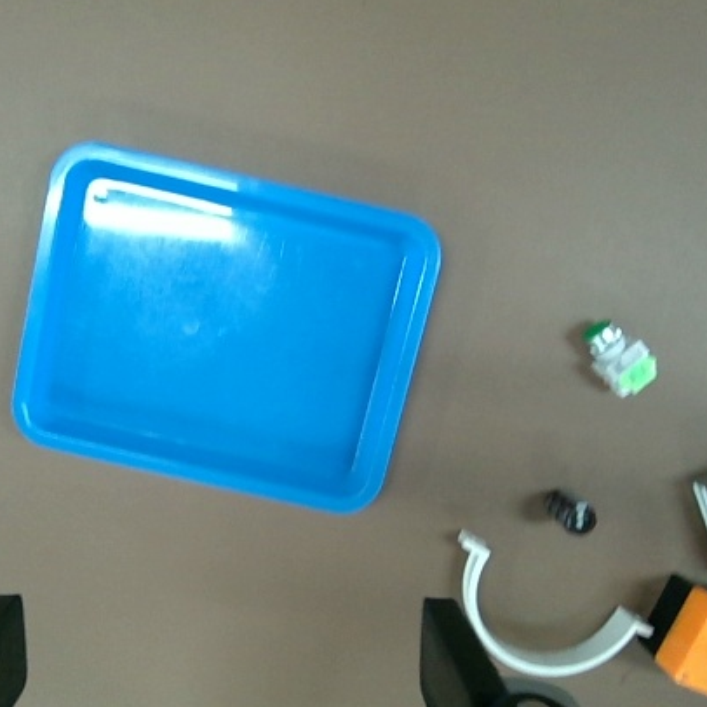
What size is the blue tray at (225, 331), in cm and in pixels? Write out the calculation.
Real span ≈ 33.4 cm
Edges: (29, 286), (411, 372)
Span in the image = √((411 − 29)² + (372 − 286)²) = 392 px
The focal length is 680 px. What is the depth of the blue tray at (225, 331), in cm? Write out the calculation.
Depth = focal length × real span / span in the image = 680 × 33.4 / 392 = 57.9 cm
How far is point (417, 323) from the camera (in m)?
0.572
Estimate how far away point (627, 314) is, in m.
0.594
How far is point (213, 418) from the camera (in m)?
0.615
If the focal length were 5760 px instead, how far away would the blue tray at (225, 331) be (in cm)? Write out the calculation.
Depth = focal length × real span / span in the image = 5760 × 33.4 / 392 = 490.8 cm
